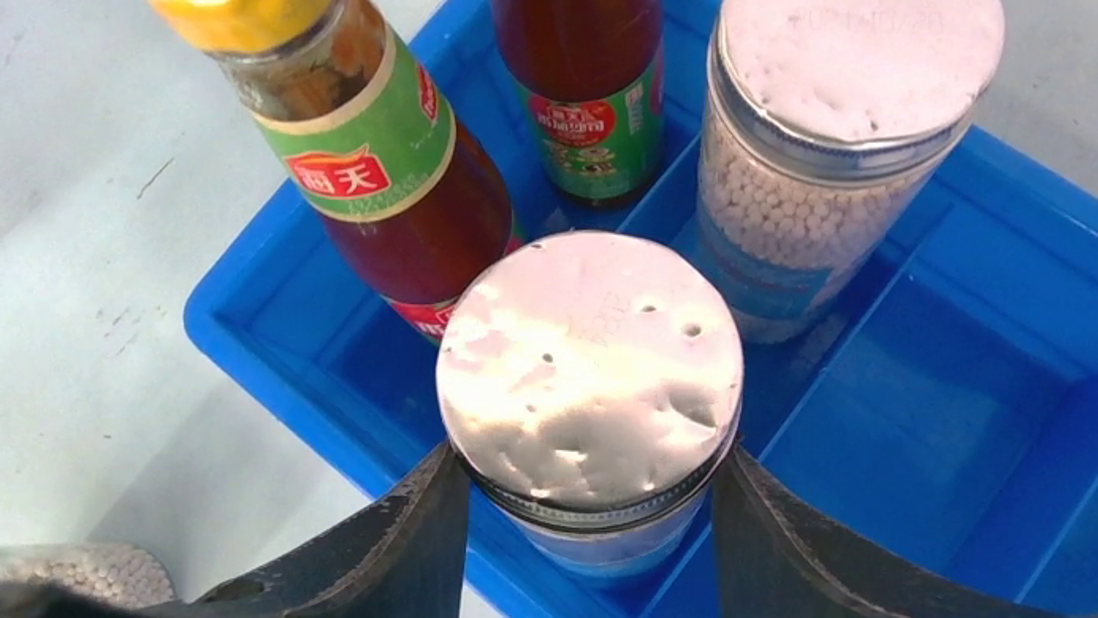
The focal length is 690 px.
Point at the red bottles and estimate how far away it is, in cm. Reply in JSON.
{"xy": [382, 175], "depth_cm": 15.1}
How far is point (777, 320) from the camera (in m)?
0.242
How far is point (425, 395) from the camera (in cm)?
28.6
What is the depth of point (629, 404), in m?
0.121
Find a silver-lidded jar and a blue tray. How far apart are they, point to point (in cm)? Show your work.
Silver-lidded jar: at (588, 357), depth ≈ 12.5 cm
Blue tray: at (1032, 412), depth ≈ 26.2 cm
Offset in the image plane ≈ 17.0 cm
Depth offset = 26.2 - 12.5 = 13.7 cm
Straight-line distance = √(offset in the image plane² + depth offset²) = √(17.0² + 13.7²) = 21.8 cm
